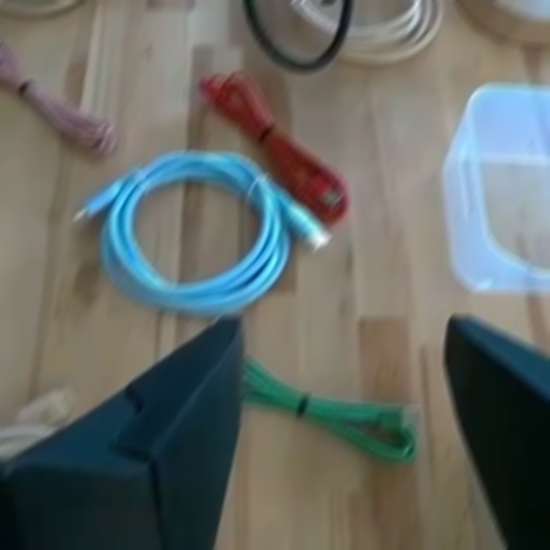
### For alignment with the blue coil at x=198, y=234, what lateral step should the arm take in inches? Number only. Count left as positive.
+3.5

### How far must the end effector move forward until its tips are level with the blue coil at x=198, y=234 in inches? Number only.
12.0

